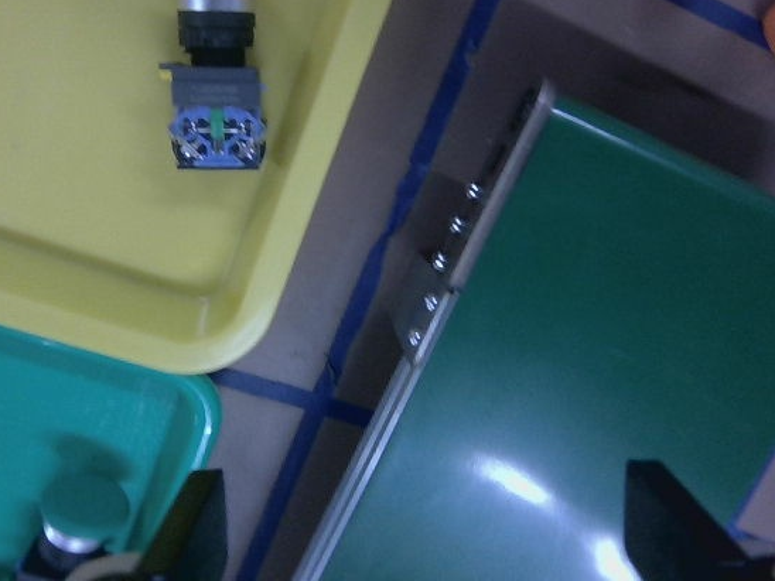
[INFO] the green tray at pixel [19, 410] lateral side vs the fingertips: left
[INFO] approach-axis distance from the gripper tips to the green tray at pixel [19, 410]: 5.3 inches
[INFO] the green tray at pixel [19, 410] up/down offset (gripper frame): 1.4 inches down
